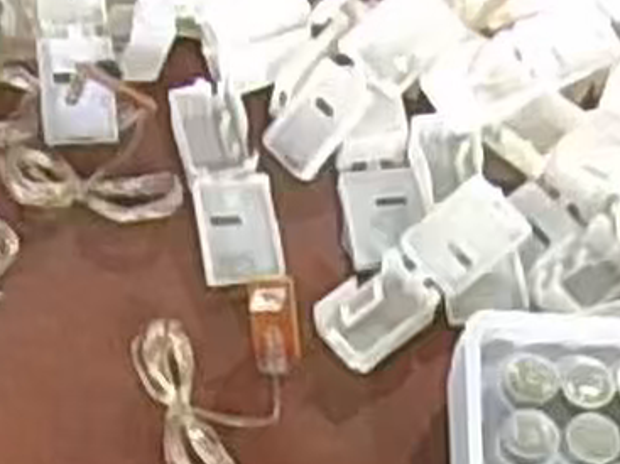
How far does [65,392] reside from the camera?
0.315 meters

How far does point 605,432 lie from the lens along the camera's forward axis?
28.2cm

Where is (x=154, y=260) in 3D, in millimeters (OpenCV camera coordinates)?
(-38, 7, 334)

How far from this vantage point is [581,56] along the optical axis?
35.7 centimetres

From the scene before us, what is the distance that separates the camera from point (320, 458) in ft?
1.016

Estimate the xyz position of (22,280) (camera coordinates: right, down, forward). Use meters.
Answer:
(-0.070, 0.012, 0.327)

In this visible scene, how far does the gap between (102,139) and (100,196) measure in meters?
0.021

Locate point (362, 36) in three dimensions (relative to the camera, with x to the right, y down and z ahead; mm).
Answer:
(13, -49, 352)

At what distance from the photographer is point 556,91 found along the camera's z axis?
352mm

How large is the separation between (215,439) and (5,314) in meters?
0.062

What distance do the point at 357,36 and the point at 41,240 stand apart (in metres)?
0.095

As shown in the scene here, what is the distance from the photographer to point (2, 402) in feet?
1.024

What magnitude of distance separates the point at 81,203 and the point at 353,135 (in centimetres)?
7.0

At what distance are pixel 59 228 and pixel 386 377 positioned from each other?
0.292 feet

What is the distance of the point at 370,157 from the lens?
34.9 centimetres

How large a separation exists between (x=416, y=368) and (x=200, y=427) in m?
0.054

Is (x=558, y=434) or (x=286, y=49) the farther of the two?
(x=286, y=49)

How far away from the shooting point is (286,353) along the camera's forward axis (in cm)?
31.6

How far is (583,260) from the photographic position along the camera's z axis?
0.340 m
